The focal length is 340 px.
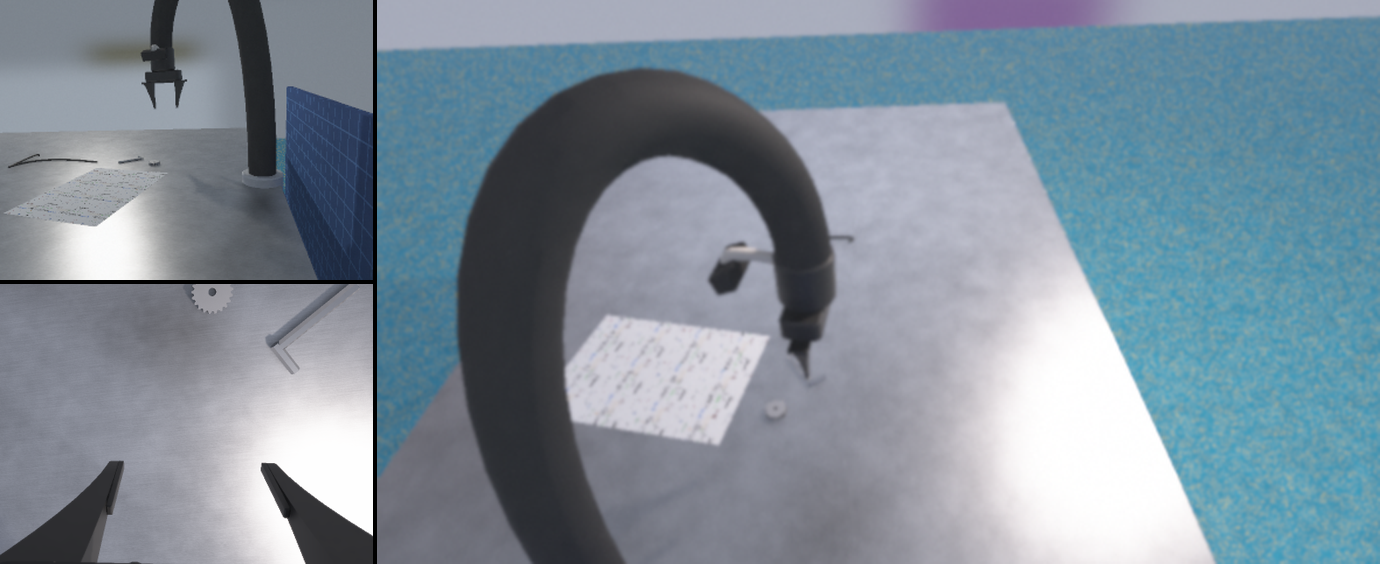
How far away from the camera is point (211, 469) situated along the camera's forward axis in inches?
12.37

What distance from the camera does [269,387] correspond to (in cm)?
28.7

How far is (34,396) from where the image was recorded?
285 millimetres

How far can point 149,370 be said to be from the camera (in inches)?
11.01

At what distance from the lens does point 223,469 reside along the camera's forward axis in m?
0.31

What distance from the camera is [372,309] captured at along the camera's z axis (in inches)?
10.51

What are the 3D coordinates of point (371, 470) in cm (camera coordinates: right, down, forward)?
(16.5, 4.1, 31.7)

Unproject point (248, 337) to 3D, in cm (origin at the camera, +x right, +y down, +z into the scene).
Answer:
(4.9, -7.0, 27.2)

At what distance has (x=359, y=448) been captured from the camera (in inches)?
12.17

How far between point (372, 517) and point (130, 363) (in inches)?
10.54

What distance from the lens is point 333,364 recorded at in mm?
282

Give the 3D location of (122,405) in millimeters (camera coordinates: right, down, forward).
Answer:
(-56, -16, 290)

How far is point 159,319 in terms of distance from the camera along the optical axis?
0.27 metres
